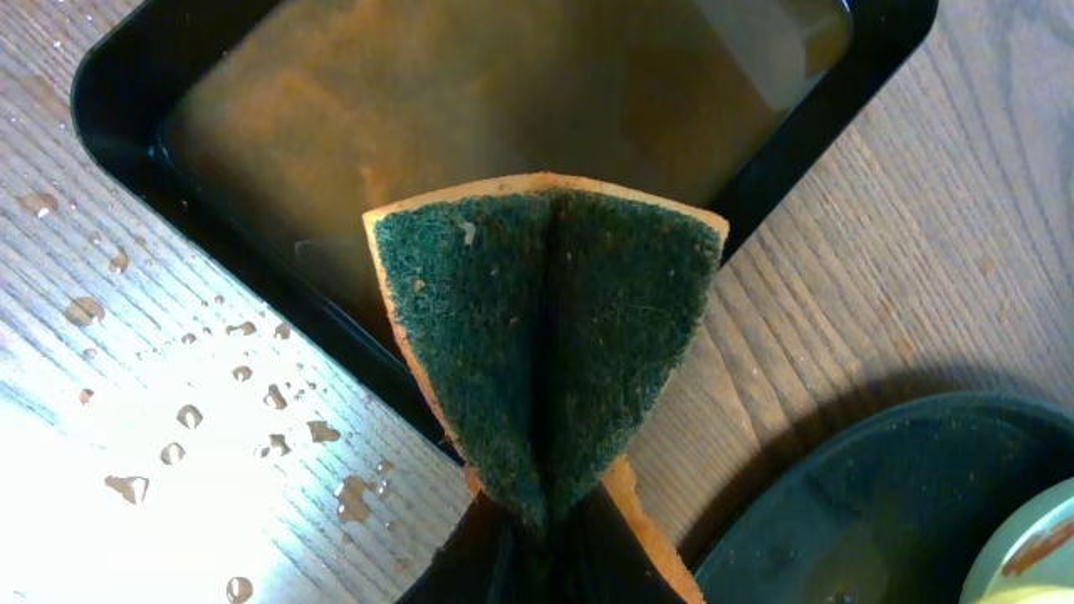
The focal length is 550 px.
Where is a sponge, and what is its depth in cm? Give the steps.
Position in the image: (546, 269)
Endpoints: (418, 381), (705, 301)
Span in pixels = sqrt((705 - 418)**2 + (381 - 301)**2) = 298 px
Physical span ~ 4.1 cm
Depth = focal length * physical span / span in pixels = 550 * 4.1 / 298 = 7.6 cm
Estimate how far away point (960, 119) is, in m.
0.280
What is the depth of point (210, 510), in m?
0.209
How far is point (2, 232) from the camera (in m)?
0.183
